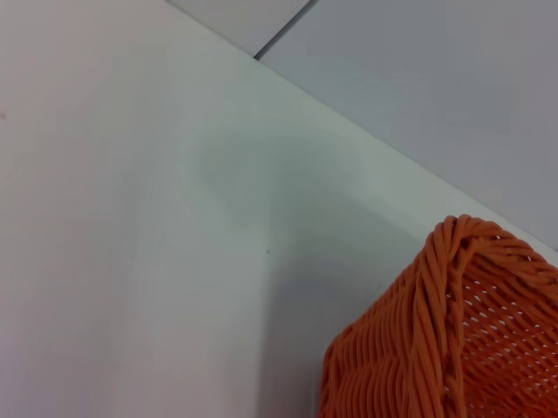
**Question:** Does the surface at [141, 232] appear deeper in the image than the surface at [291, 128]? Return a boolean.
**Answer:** False

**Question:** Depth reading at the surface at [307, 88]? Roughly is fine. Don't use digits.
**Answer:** Thirty-seven centimetres.

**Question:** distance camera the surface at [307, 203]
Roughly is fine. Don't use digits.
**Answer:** Thirty-three centimetres.

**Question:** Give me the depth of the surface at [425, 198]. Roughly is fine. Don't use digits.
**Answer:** Forty-two centimetres.

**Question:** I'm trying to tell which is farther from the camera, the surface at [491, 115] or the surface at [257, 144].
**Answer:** The surface at [491, 115].

